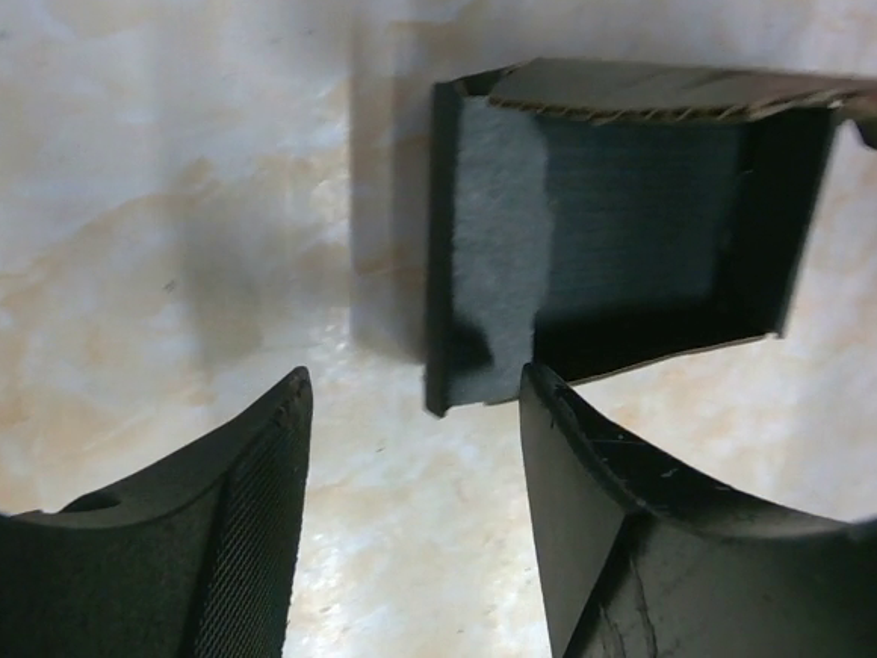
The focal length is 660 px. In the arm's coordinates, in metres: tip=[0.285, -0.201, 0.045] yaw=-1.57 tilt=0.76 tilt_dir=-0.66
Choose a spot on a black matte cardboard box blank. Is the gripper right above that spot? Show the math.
Black matte cardboard box blank: pixel (629, 173)
Going straight down, the gripper lands at: (360, 337)
Offset right in the picture ≈ 0.089 m
Offset up in the picture ≈ 0.040 m
Picture right, in the arm's axes = (cos(yaw), sin(yaw)) = (cos(-1.57), sin(-1.57)) = (0.001, -1.000)
Picture up, in the arm's axes = (-sin(yaw), cos(yaw)) = (1.000, 0.001)
Move = offset right · picture right + offset up · picture up = 0.089 · (0.001, -1.000) + 0.040 · (1.000, 0.001) = (0.040, -0.089) m
New position = tip + move = (0.285, -0.201) + (0.040, -0.089) = (0.325, -0.290) m
Distance to move = √(0.040² + (-0.089)²) = 0.098 m
Lined up (within 0.02 m)? 0.098 ≥ 0.02, so no
